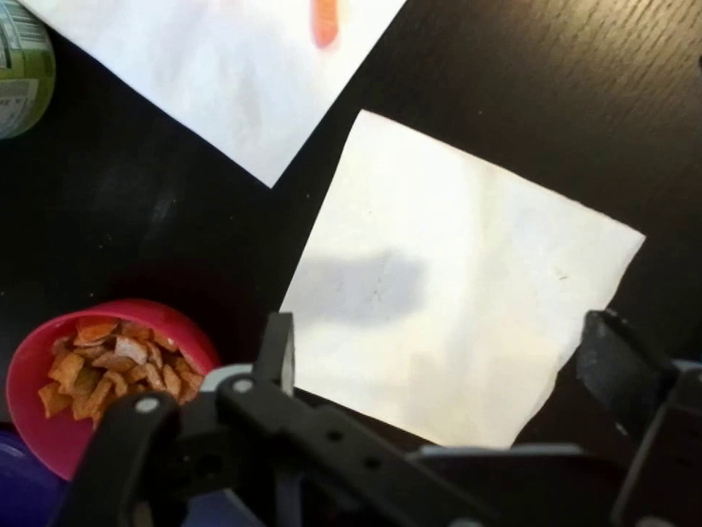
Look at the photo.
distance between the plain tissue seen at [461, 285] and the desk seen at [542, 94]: 4 inches
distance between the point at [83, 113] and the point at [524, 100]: 9 inches
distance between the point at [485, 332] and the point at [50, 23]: 11 inches
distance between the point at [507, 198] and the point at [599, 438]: 7 inches
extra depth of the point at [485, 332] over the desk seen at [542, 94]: 2 inches
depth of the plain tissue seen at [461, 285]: 12 inches
